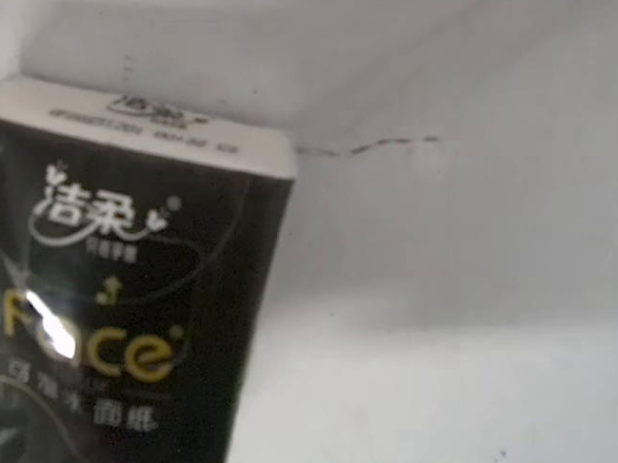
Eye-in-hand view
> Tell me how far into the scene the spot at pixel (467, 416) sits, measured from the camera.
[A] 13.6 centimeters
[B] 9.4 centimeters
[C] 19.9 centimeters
[A] 13.6 centimeters
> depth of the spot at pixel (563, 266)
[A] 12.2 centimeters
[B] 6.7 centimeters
[A] 12.2 centimeters
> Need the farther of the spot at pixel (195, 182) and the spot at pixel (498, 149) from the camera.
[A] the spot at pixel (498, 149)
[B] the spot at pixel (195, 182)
[A] the spot at pixel (498, 149)
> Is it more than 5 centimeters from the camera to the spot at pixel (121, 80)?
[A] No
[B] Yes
[B] Yes
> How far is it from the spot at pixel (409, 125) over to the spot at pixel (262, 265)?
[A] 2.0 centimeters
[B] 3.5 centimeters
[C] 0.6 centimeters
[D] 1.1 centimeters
[B] 3.5 centimeters
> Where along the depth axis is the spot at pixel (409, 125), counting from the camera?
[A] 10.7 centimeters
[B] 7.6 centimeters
[A] 10.7 centimeters
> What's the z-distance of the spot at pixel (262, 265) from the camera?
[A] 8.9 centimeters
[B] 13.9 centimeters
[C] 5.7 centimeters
[A] 8.9 centimeters
